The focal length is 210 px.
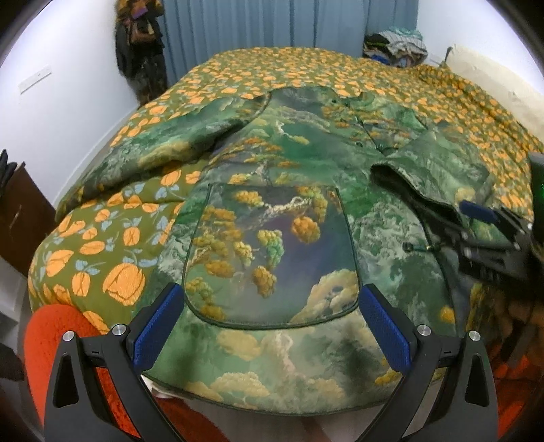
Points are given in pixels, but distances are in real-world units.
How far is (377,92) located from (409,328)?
2.653ft

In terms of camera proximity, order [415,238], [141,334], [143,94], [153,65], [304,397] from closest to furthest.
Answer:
[141,334]
[304,397]
[415,238]
[153,65]
[143,94]

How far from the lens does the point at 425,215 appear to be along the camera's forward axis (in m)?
0.189

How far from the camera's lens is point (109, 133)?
4.780 ft

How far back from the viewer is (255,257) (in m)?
0.163

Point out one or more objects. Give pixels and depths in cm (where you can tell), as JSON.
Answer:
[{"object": "big patch pocket", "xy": [272, 258], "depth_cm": 16.3}, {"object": "dark coat", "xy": [139, 44]}, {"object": "large green jacket", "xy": [289, 163], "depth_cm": 25.0}, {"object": "orange cloth", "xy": [58, 332]}]

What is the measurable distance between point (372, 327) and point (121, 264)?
0.235 metres

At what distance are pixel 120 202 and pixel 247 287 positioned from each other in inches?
10.17

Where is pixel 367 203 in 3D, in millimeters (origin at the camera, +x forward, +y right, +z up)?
(199, 100, 23)

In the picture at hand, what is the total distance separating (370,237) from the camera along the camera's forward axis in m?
0.173

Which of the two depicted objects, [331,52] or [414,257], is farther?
[331,52]

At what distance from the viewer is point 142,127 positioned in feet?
1.341

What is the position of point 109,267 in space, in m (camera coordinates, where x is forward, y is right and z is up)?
(0.175, -0.172, -0.045)

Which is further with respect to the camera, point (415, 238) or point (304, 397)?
point (415, 238)

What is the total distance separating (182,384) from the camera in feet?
0.331

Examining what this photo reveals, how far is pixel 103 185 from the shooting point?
26.1 centimetres

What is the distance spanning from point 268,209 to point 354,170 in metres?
0.124

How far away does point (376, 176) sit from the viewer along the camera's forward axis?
228 millimetres
